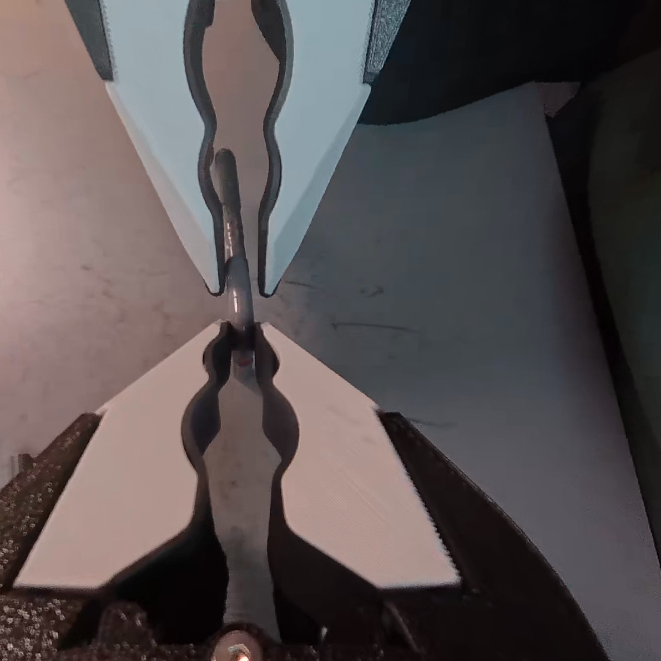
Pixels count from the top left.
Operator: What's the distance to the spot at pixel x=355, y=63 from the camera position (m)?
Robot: Roughly 0.120 meters from the viewpoint.
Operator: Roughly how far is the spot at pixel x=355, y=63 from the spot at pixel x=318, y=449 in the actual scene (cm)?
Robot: 9.4 centimeters
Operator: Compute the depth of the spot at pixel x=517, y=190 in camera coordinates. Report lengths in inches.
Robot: 8.8 inches.
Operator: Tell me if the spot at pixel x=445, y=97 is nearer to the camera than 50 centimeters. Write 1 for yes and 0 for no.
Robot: 1
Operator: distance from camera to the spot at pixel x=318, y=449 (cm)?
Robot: That's 8.7 centimeters.
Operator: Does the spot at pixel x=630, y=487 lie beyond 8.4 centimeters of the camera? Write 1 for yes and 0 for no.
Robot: 1
